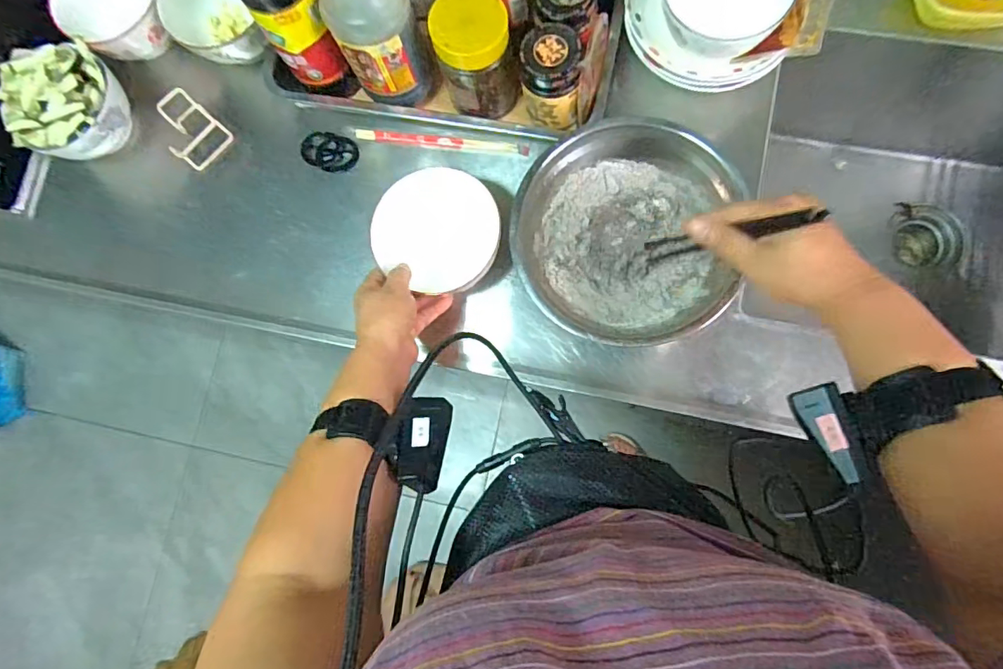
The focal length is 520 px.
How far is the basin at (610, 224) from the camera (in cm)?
54.2
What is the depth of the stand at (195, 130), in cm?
62.9
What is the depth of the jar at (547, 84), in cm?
55.9
